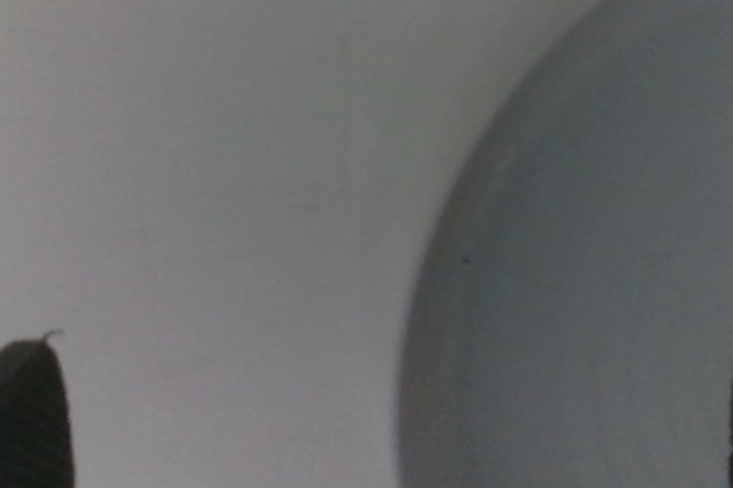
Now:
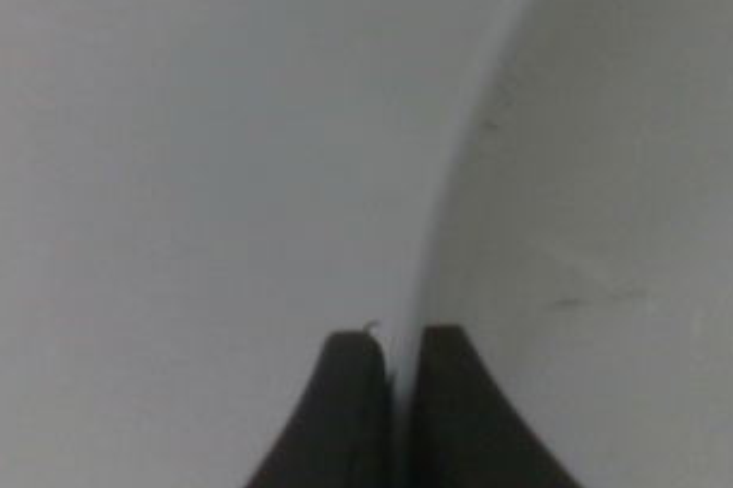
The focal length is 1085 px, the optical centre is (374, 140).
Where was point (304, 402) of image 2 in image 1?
on the gripper
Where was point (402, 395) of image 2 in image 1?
on the gripper
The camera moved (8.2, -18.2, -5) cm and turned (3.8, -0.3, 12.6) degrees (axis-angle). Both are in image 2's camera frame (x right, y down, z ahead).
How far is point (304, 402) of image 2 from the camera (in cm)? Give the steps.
Match in image 1: it moves with the camera, so can't triangulate
Depth ~ 9.9 cm
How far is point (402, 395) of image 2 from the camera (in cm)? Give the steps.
Match in image 1: it moves with the camera, so can't triangulate
Depth ~ 11.9 cm
